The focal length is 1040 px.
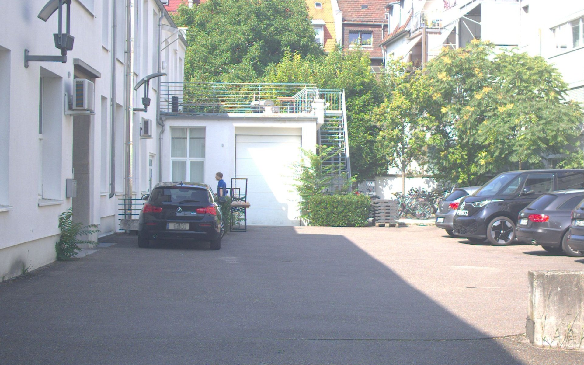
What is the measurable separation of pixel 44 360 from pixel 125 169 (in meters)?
20.9

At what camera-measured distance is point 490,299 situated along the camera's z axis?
14.1m

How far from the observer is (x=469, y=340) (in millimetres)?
9507

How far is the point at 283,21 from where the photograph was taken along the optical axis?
69.1m

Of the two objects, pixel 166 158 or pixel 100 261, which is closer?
pixel 100 261

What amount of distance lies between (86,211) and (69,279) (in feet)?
20.7

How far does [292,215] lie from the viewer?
38583 mm

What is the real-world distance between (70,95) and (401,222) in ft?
67.0

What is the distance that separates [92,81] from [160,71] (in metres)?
17.7

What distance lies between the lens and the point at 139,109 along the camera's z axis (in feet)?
95.1

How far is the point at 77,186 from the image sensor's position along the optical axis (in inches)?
714

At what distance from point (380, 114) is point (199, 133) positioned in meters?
13.2

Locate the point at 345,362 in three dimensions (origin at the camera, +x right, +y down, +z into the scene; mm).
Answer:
(453, 1477, 8422)

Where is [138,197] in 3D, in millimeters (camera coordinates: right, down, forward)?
(-4240, 509, 29170)

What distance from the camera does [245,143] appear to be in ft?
127

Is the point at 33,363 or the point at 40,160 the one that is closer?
the point at 33,363

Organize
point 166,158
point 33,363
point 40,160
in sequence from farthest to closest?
point 166,158
point 40,160
point 33,363

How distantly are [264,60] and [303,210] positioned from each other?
29.6 meters

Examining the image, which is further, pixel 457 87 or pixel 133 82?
pixel 457 87

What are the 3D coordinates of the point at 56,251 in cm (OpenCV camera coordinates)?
(-382, 117, 1705)

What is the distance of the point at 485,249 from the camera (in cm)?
2551

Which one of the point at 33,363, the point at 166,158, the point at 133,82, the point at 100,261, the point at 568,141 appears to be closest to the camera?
the point at 33,363

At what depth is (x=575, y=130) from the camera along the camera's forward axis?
4117 centimetres
